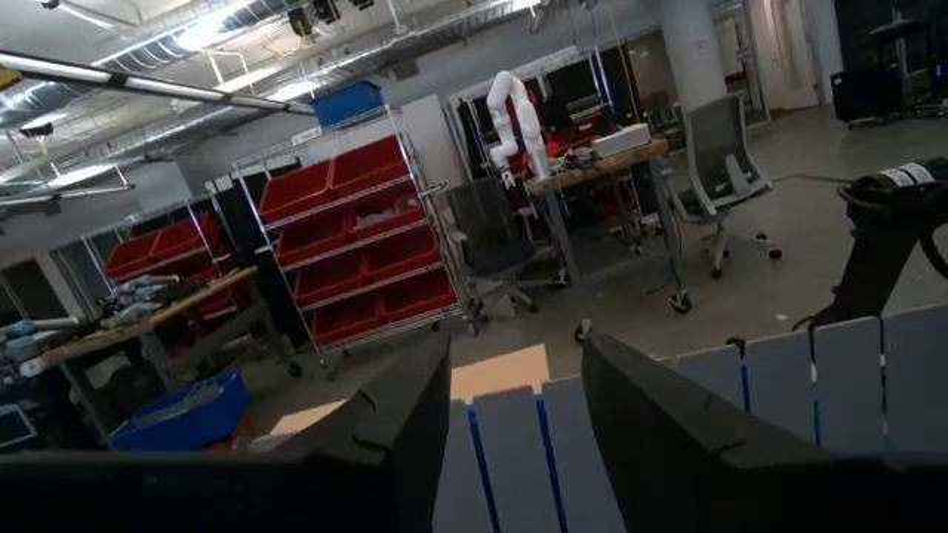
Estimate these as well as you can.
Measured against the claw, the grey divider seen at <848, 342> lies right.
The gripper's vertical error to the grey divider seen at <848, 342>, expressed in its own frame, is 96 mm down.
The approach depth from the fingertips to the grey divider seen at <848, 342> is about 182 mm.
